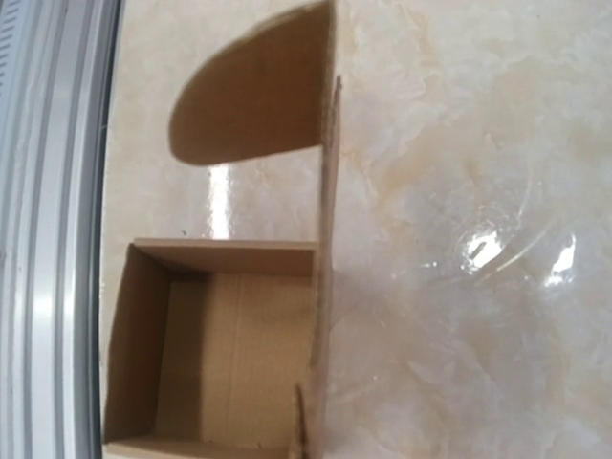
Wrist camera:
In camera coordinates, point (341, 89) has a depth of 31.8cm.
The estimated distance from point (362, 25) to point (436, 371) is 23.5cm.
The actual distance between point (341, 426) and point (389, 137) is close to 17.8cm.
The camera sees point (389, 137) at a depth of 30.3cm.
The distance from the camera to point (341, 426) is 26.8cm.
Along the camera's viewing axis, point (335, 324) is 28.3cm out.
The z-distance from the camera to point (362, 25) is 32.7cm.
Along the camera's viewing axis, point (436, 371) is 26.4cm out.
